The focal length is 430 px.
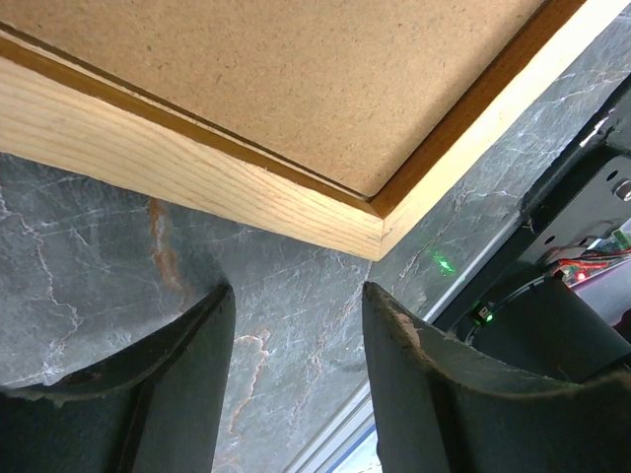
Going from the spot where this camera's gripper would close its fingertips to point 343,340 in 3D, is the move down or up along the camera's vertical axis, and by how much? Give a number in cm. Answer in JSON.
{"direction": "down", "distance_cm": 3.5}

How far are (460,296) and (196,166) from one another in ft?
0.639

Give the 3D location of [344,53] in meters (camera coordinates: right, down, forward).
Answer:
(0.006, -0.040, 0.092)

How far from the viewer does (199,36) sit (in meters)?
0.077

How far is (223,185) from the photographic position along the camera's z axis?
3.68 inches

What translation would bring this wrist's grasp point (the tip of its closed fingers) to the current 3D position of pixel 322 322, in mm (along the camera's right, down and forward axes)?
(10, 21, 47)

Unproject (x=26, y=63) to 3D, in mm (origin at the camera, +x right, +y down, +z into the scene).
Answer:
(-44, -26, 62)

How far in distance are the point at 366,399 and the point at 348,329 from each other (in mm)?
119

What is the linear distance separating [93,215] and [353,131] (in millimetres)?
68

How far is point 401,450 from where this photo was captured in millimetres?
91

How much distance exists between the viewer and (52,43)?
0.218 feet

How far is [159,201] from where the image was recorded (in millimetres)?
110

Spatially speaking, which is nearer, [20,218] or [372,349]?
[20,218]

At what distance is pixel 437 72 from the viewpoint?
10.5 cm

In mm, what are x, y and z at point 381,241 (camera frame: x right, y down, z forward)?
(20, 2, 131)

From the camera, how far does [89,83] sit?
70 mm

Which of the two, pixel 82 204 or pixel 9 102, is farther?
pixel 82 204

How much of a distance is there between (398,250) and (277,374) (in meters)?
0.089

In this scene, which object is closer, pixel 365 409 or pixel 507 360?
pixel 507 360

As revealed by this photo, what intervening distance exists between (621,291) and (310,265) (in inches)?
15.20

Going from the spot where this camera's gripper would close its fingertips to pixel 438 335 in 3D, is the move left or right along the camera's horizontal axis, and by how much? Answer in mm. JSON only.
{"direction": "right", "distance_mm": 35}

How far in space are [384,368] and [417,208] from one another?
0.048m

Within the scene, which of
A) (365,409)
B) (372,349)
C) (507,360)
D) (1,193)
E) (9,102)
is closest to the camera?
(9,102)

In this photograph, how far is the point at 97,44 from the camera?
2.75 inches

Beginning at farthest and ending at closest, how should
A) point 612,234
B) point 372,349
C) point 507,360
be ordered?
1. point 612,234
2. point 507,360
3. point 372,349

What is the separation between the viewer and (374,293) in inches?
5.02

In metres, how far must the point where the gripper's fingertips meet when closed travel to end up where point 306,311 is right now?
0.036
